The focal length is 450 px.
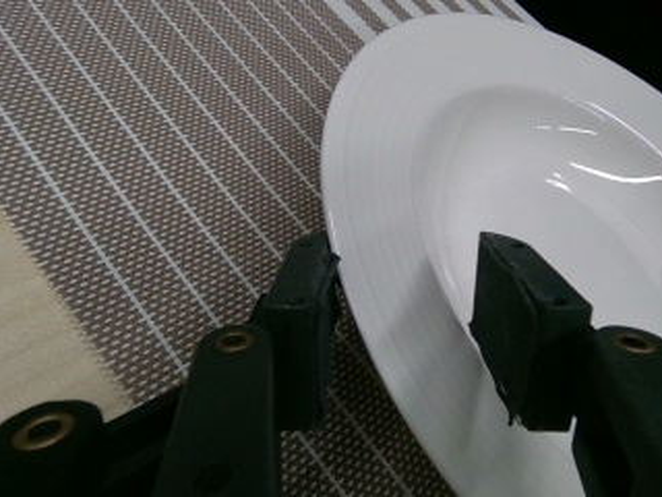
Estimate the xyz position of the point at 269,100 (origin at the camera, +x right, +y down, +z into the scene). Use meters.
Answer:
(-0.022, -0.054, 0.167)

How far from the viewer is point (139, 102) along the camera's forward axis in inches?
5.84

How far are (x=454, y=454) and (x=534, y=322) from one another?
0.027m

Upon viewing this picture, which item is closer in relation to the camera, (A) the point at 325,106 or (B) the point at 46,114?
(B) the point at 46,114

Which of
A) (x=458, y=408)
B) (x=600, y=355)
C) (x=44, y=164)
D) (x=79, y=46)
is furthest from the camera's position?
(x=79, y=46)

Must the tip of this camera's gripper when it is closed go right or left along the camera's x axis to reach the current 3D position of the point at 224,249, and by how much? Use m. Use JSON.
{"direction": "left", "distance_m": 0.050}

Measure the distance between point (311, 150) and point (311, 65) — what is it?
0.046 m

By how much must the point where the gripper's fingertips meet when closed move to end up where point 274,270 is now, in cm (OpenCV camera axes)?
(-3.6, -0.1, 2.0)

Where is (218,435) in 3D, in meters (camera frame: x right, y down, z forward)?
(-0.013, 0.022, 0.055)

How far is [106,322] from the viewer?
0.368 feet

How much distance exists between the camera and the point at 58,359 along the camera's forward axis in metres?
0.105

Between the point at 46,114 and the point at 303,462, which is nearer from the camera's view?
the point at 303,462

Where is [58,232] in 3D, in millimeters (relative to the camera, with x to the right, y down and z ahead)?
(-69, -4, 120)

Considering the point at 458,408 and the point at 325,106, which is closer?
the point at 458,408

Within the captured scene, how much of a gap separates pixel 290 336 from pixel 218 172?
0.275 ft

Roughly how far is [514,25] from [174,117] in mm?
138

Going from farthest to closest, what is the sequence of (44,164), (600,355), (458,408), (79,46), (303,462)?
(79,46) → (44,164) → (303,462) → (458,408) → (600,355)

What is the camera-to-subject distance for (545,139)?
179mm

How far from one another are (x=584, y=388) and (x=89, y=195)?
0.415ft

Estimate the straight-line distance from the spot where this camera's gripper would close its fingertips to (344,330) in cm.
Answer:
2.2

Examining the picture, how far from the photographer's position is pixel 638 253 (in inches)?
6.95

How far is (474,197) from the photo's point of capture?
0.523ft

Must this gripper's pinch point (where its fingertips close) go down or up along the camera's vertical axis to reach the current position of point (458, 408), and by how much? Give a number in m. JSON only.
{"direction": "down", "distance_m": 0.023}

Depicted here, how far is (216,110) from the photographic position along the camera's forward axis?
0.156 metres

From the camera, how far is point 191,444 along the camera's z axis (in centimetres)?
5.4

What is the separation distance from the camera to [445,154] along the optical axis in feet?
0.500

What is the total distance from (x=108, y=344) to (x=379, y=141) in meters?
0.081
